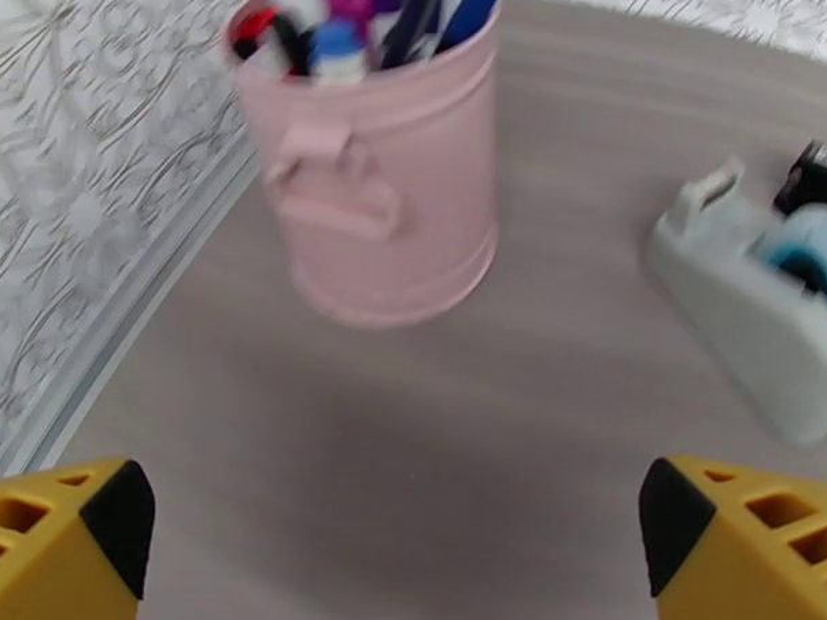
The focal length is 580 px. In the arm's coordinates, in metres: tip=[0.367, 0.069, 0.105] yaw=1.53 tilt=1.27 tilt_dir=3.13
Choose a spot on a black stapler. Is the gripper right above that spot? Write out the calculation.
Black stapler: pixel (826, 176)
Spot straight below the gripper: (412, 591)
Error right in the image ≈ 0.211 m
Error up in the image ≈ 0.138 m
Image right, in the arm's axes = (cos(yaw), sin(yaw)) = (cos(1.53), sin(1.53)) = (0.041, 0.999)
Image up, in the arm's axes = (-sin(yaw), cos(yaw)) = (-0.999, 0.041)
Move = error right × image right + error up × image up = 0.211 × (0.041, 0.999) + 0.138 × (-0.999, 0.041) = (-0.129, 0.216) m
Goal = tip + move = (0.367, 0.069) + (-0.129, 0.216) = (0.238, 0.285) m
Distance to move = √((-0.129)² + 0.216²) = 0.252 m
Lined up (within 0.02 m)? 0.252 ≥ 0.02, so no
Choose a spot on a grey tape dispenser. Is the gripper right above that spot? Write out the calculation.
Grey tape dispenser: pixel (798, 358)
Spot straight below the gripper: (412, 591)
Error right in the image ≈ 0.137 m
Error up in the image ≈ 0.047 m
Image right, in the arm's axes = (cos(yaw), sin(yaw)) = (cos(1.53), sin(1.53)) = (0.041, 0.999)
Image up, in the arm's axes = (-sin(yaw), cos(yaw)) = (-0.999, 0.041)
Move = error right × image right + error up × image up = 0.137 × (0.041, 0.999) + 0.047 × (-0.999, 0.041) = (-0.041, 0.139) m
Goal = tip + move = (0.367, 0.069) + (-0.041, 0.139) = (0.326, 0.208) m
Distance to move = √((-0.041)² + 0.139²) = 0.145 m
Lined up (within 0.02 m)? 0.145 ≥ 0.02, so no
